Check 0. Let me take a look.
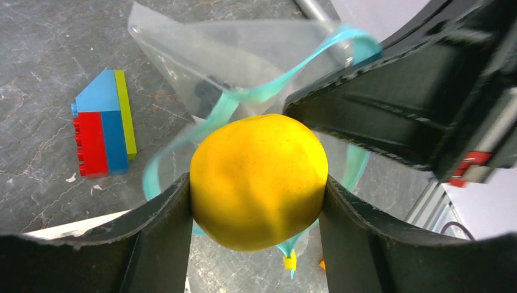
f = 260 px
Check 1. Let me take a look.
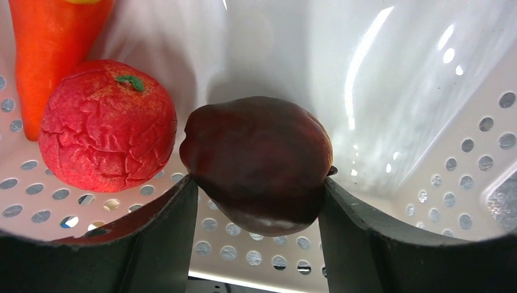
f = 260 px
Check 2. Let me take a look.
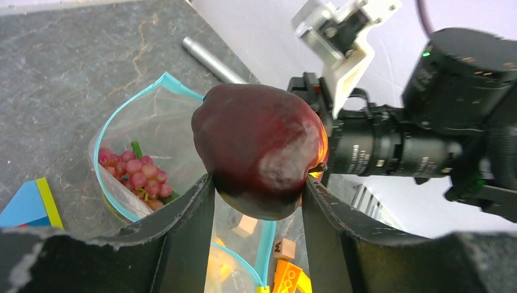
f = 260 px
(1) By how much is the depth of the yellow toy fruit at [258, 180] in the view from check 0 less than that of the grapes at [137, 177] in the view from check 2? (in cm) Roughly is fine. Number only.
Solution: 20
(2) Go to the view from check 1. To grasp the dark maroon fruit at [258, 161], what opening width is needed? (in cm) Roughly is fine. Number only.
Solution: 7
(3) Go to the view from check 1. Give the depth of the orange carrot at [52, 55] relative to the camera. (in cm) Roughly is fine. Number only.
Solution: 13
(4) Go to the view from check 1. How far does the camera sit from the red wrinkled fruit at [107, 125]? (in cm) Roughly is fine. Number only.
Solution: 12
